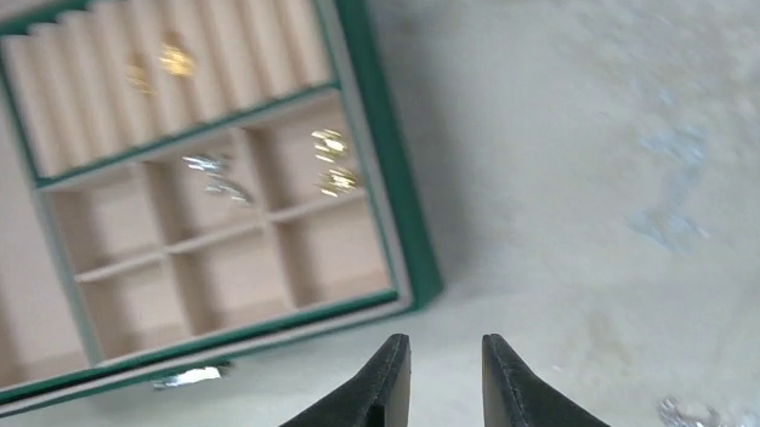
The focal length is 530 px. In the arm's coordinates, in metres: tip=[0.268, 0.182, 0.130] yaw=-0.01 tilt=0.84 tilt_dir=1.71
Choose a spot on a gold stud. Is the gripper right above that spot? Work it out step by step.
Gold stud: at (332, 146)
Going straight down, the gripper lands at: (485, 306)
Offset right in the image ≈ -0.060 m
Offset up in the image ≈ 0.071 m
Image right, in the arm's axes = (cos(yaw), sin(yaw)) = (cos(-0.01), sin(-0.01)) = (1.000, -0.010)
Image up, in the arm's axes = (-sin(yaw), cos(yaw)) = (0.010, 1.000)
Move = offset right × image right + offset up × image up = -0.060 × (1.000, -0.010) + 0.071 × (0.010, 1.000) = (-0.059, 0.072) m
Target = tip + move = (0.268, 0.182) + (-0.059, 0.072) = (0.209, 0.254) m
Distance to move = √((-0.059)² + 0.072²) = 0.093 m
Lined up (within 0.02 m)? 0.093 ≥ 0.02, so no
